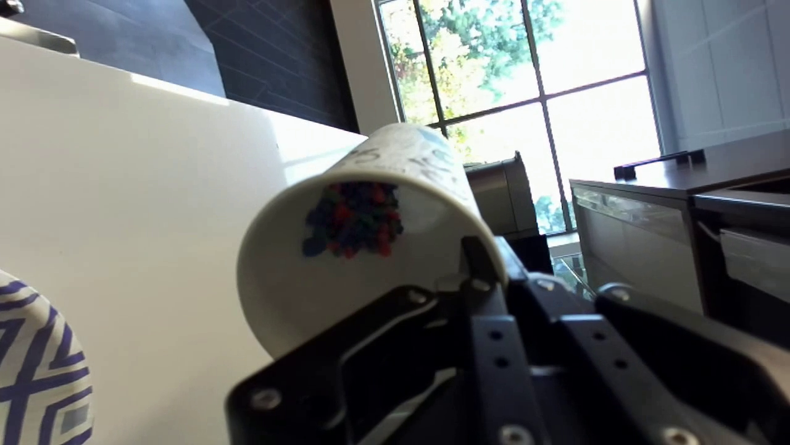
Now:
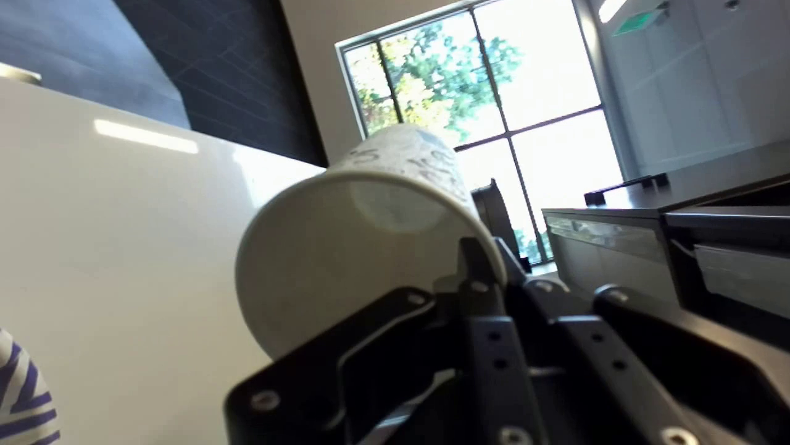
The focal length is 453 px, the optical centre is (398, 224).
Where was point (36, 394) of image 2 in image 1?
[70, 354]
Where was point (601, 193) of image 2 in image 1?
[632, 167]
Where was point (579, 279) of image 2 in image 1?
[601, 251]
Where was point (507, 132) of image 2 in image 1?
[542, 96]
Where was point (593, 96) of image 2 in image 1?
[637, 60]
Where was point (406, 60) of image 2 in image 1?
[443, 14]
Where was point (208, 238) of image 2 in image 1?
[231, 205]
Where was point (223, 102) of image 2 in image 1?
[254, 54]
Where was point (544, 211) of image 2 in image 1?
[572, 182]
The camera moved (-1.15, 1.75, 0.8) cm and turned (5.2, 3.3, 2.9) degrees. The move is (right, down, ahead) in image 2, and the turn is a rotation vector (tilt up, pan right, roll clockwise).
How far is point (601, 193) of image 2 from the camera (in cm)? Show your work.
In image 1: (632, 167)
Lens distortion: small
Without the rotation = (632, 167) rotated by (-5.2, -3.3, -2.9) degrees = (596, 199)
Disparity in y = 199 − 193 = 6 px, too small to triangulate
Depth ≈ 149.4 cm
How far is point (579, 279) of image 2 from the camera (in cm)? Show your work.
In image 1: (601, 251)
Lens distortion: small
Without the rotation = (601, 251) rotated by (-5.2, -3.3, -2.9) degrees = (574, 282)
Disparity in x = 574 − 579 = -5 px, too small to triangulate
Depth ≈ 171.5 cm
